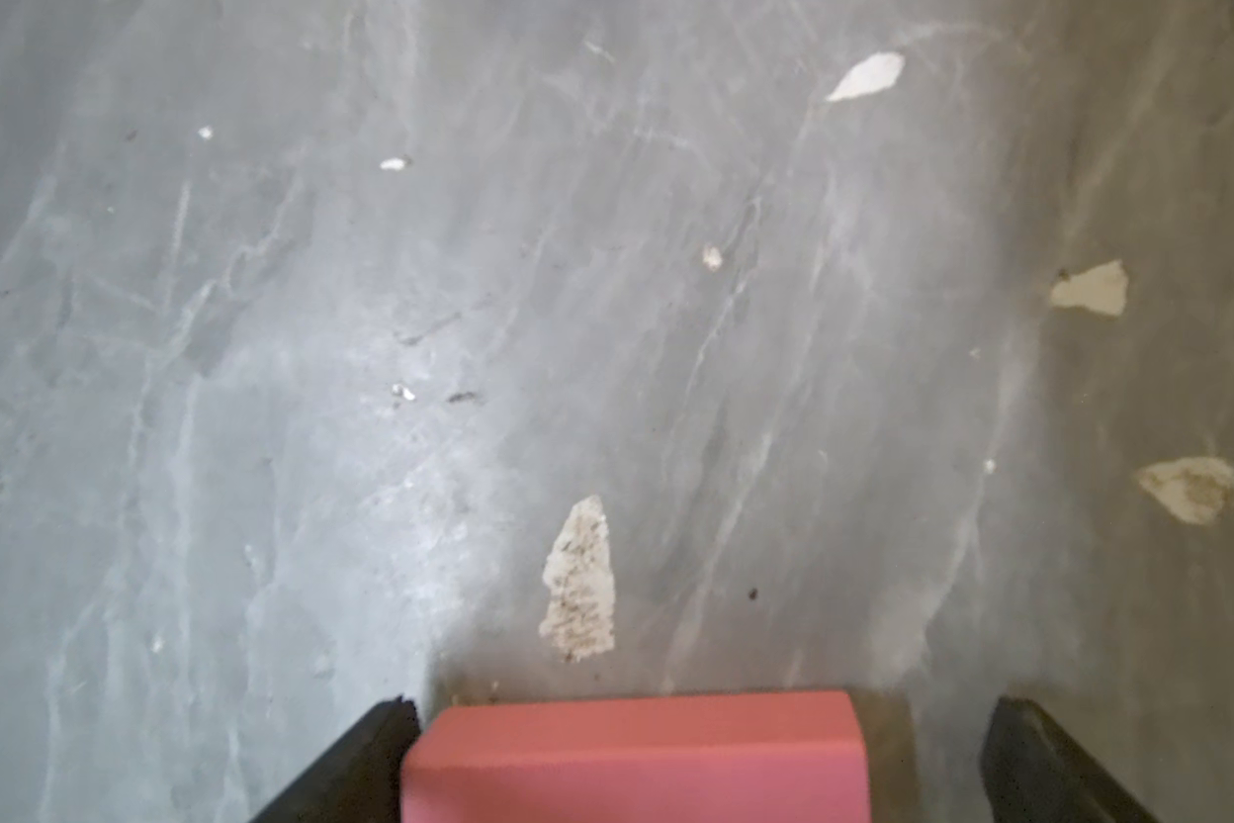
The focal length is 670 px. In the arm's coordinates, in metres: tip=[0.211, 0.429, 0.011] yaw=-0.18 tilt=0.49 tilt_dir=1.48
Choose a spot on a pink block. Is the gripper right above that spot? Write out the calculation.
Pink block: pixel (599, 821)
Spot straight below the gripper: (691, 738)
Error right in the image ~ -0.012 m
Error up in the image ~ -0.003 m
Image right, in the arm's axes = (cos(yaw), sin(yaw)) = (cos(-0.18), sin(-0.18)) = (0.984, -0.179)
Image up, in the arm's axes = (-sin(yaw), cos(yaw)) = (0.179, 0.984)
Move = error right * image right + error up * image up = -0.012 * (0.984, -0.179) + (-0.003) * (0.179, 0.984) = (-0.012, -0.001) m
New position = tip + move = (0.211, 0.429) + (-0.012, -0.001) = (0.199, 0.428) m
Distance to move = sqrt((-0.012)**2 + (-0.001)**2) = 0.012 m
Lined up (within 0.02 m)? 0.012 < 0.02, so yes
